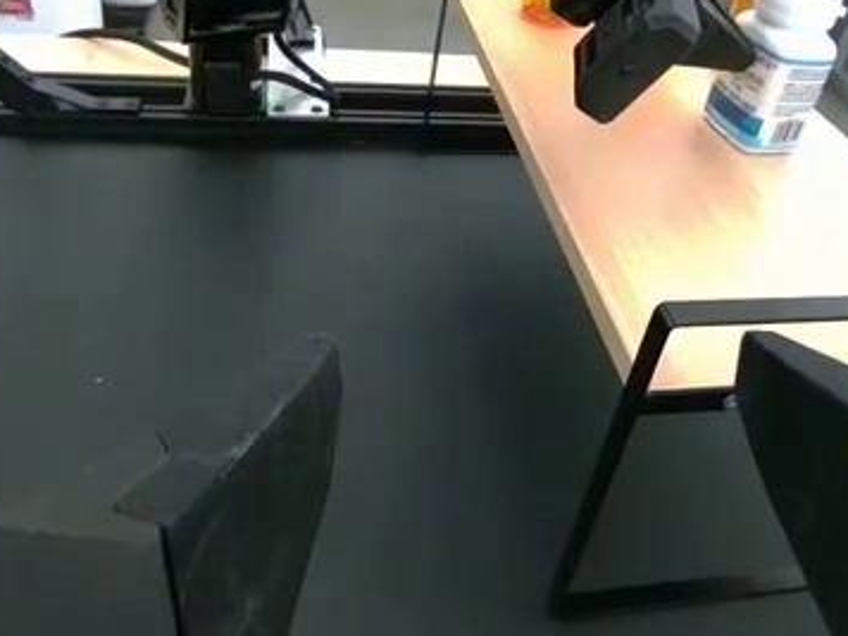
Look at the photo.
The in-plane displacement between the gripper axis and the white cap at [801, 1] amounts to 0.157 m to the right and 0.028 m up.
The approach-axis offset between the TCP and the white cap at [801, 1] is 0.301 m.
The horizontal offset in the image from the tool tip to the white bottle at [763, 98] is 0.143 m to the right.
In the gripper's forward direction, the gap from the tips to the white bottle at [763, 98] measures 0.298 m.
